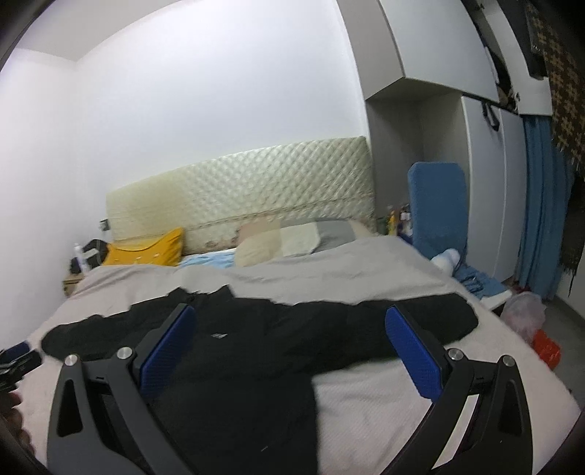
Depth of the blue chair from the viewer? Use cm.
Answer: Roughly 82.3 centimetres
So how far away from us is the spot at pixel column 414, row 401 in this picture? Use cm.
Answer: Roughly 27.1 centimetres
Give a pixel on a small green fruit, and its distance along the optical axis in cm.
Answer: Not in view
